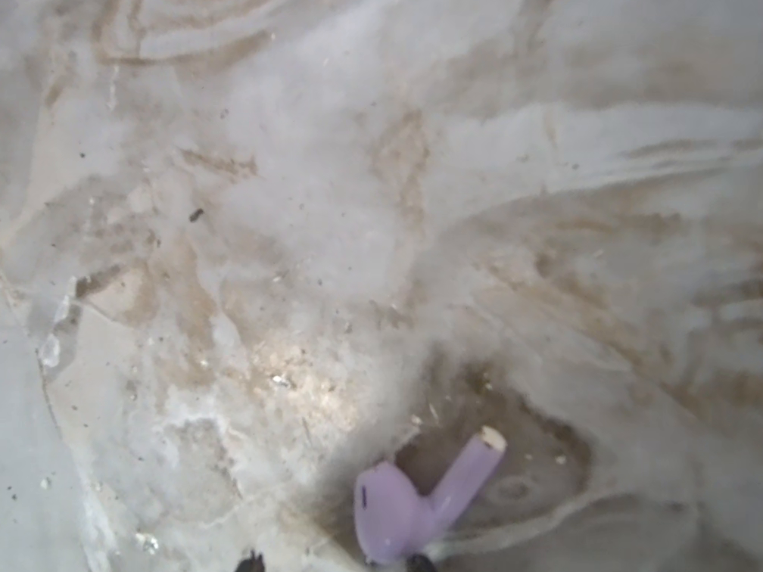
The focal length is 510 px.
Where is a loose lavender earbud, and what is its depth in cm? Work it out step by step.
Location: (393, 514)
Edge pixels: (354, 523), (491, 478)
Apparent span = sqrt((491 - 354)^2 + (523 - 478)^2) = 144 px
True span ≈ 2.9 cm
Distance = focal length * true span / apparent span = 510 * 2.9 / 144 = 10.3 cm
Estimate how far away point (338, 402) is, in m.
0.106
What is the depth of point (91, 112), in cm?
11.7
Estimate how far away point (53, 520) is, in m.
0.140
